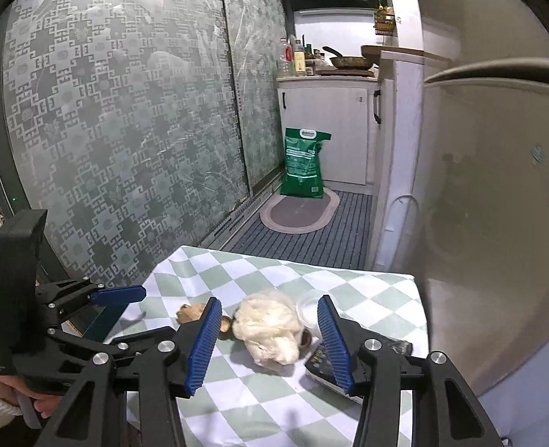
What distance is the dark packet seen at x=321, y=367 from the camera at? Around 0.145 meters
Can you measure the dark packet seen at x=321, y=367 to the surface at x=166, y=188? Around 0.698 meters
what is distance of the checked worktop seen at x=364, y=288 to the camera Around 0.227 meters
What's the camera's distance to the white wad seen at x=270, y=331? Around 0.176 meters
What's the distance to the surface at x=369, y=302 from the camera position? Around 0.213 meters
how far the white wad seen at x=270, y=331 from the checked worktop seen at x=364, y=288 Around 0.114 meters
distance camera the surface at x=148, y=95 Around 0.537 meters
